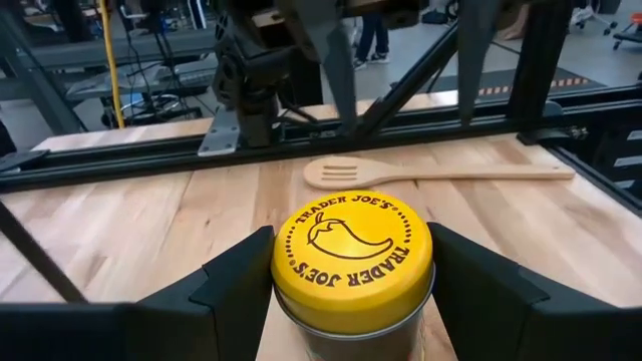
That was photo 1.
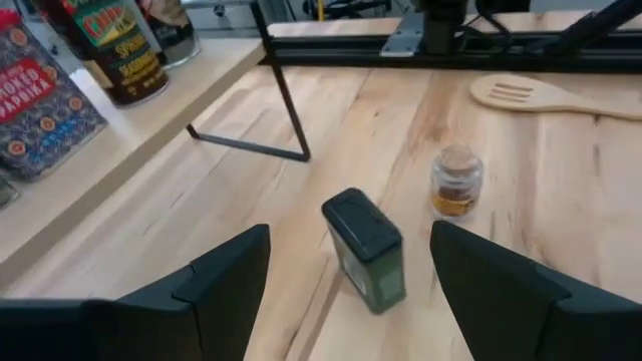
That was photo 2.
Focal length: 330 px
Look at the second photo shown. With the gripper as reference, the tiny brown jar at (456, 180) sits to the right.
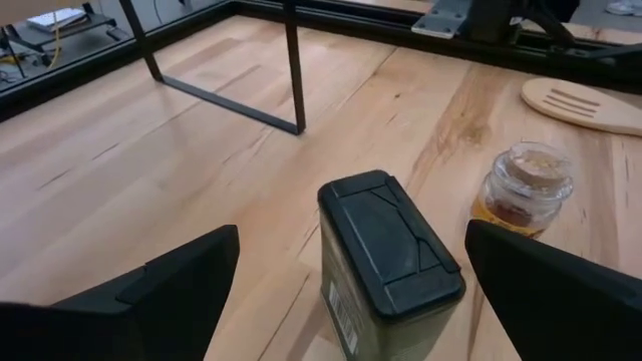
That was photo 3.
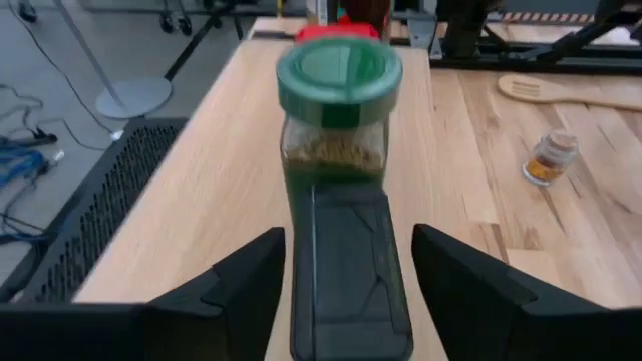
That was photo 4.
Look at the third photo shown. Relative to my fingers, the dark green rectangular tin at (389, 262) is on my right.
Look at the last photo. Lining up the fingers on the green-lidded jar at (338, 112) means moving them 1 centimeter left and 4 centimeters up.
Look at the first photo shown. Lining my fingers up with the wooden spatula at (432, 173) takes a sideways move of 11 centimeters right.
